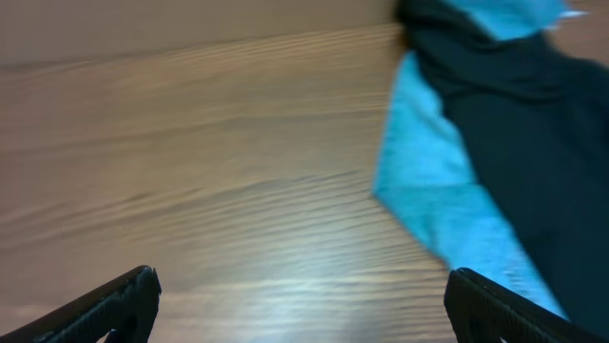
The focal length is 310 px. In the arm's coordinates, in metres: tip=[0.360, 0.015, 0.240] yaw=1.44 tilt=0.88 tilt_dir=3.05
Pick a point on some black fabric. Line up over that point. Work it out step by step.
Black fabric: pixel (523, 94)
Going straight down, the gripper lands at: (313, 308)
Gap right in the picture: about 0.269 m
Gap up in the picture: about 0.245 m
Picture right, in the arm's axes = (cos(yaw), sin(yaw)) = (cos(1.44), sin(1.44)) = (0.130, 0.991)
Picture up, in the arm's axes = (-sin(yaw), cos(yaw)) = (-0.991, 0.130)
Move = gap right * picture right + gap up * picture up = 0.269 * (0.130, 0.991) + 0.245 * (-0.991, 0.130) = (-0.208, 0.298) m
Target = tip + move = (0.360, 0.015) + (-0.208, 0.298) = (0.152, 0.313) m
Distance to move = sqrt((-0.208)^2 + 0.298^2) = 0.363 m
Lined up to begin with (within 0.02 m)? 0.363 >= 0.02, so no
